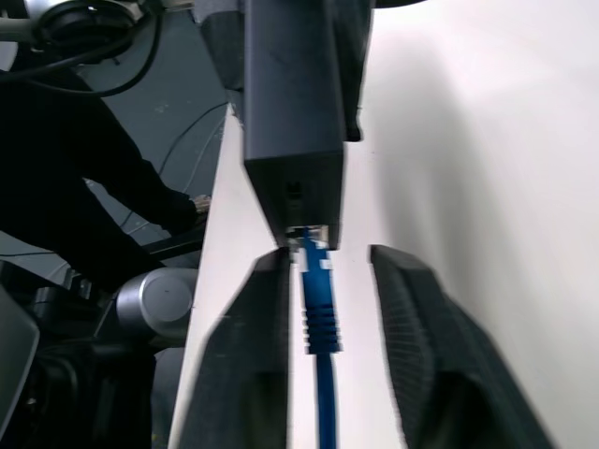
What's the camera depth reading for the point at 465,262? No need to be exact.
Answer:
9 inches
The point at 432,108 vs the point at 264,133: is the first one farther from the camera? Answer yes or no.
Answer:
yes
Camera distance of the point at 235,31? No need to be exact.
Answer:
3 inches
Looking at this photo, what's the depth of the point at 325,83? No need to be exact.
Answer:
3 inches
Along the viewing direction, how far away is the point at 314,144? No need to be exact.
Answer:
3 inches
